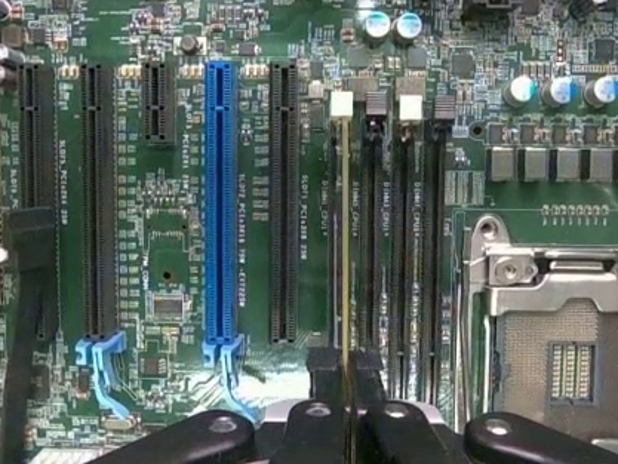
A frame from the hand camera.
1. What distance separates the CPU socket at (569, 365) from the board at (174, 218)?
5.6 inches.
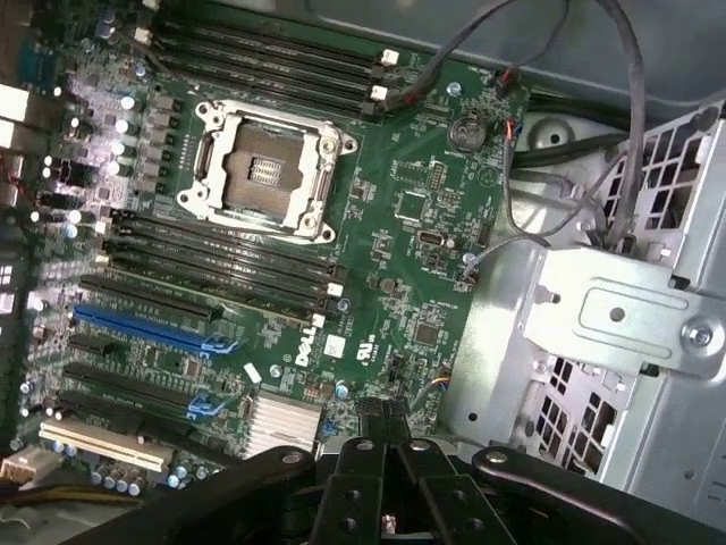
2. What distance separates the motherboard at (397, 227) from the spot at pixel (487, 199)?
2.2 inches.
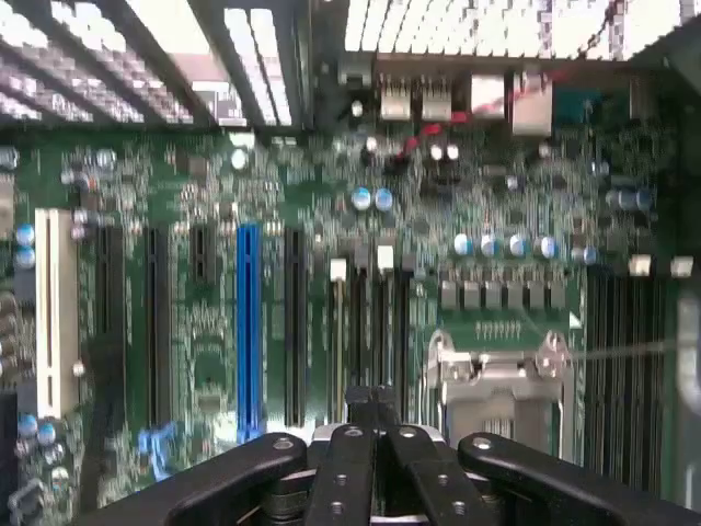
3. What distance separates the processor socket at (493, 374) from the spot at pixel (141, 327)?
6.5 inches.
